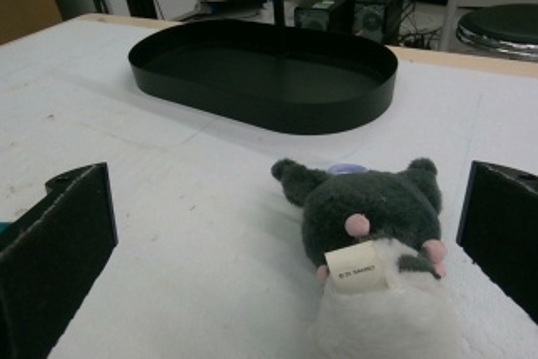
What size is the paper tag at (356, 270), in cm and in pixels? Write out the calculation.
Actual size ≈ 1.7 cm
Endpoints: (331, 277), (379, 264)
Size in the image = √((379 − 331)² + (277 − 264)²) = 50 px
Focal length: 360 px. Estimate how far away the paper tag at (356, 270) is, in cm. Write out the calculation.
Distance from the camera = focal length × actual size ÷ size in the image = 360 × 1.7 ÷ 50 = 12.2 cm
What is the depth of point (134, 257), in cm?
21.5
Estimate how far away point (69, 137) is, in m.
0.331
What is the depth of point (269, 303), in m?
0.184
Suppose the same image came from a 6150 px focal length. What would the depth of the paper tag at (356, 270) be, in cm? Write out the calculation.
Distance from the camera = focal length × actual size ÷ size in the image = 6150 × 1.7 ÷ 50 = 209.1 cm
